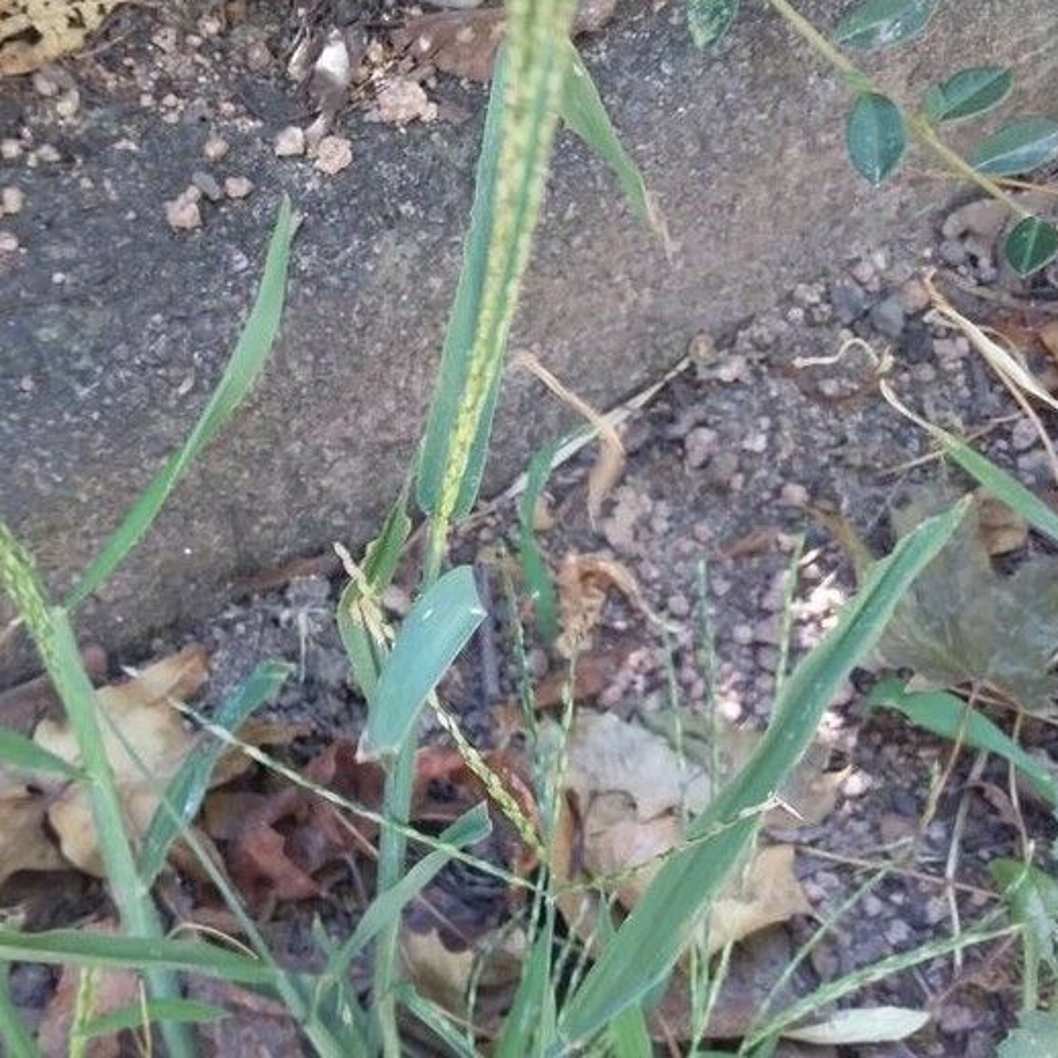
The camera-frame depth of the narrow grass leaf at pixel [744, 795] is 522 mm.
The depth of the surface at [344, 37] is 739 mm.
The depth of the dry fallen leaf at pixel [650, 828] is 682 mm.
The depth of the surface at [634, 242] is 747 mm.
